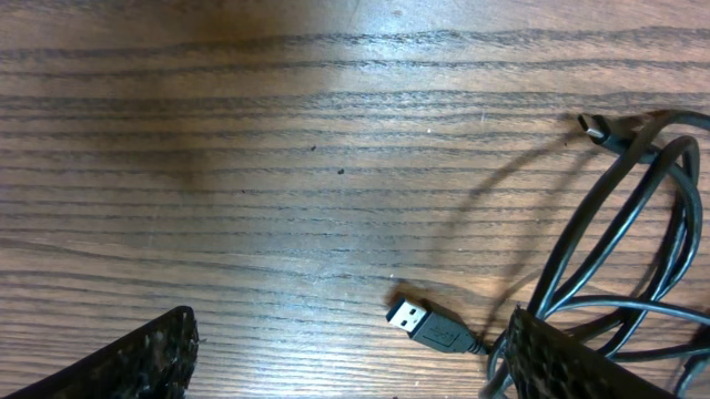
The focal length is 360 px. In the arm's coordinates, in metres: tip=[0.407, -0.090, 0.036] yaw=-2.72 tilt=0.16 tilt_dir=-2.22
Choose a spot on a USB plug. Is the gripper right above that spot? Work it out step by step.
USB plug: pixel (435, 327)
Spot straight below the gripper: (337, 247)
Gap right in the image ≈ 0.039 m
Gap up in the image ≈ -0.037 m
Image right, in the arm's axes = (cos(yaw), sin(yaw)) = (cos(-2.72), sin(-2.72)) = (-0.912, -0.409)
Image up, in the arm's axes = (-sin(yaw), cos(yaw)) = (0.409, -0.912)
Move = gap right · image right + gap up · image up = 0.039 · (-0.912, -0.409) + (-0.037) · (0.409, -0.912) = (-0.051, 0.018) m
Goal = tip + move = (0.407, -0.090) + (-0.051, 0.018) = (0.356, -0.072) m
Distance to move = √((-0.051)² + 0.018²) = 0.054 m
Lined up (within 0.02 m)? 0.054 ≥ 0.02, so no
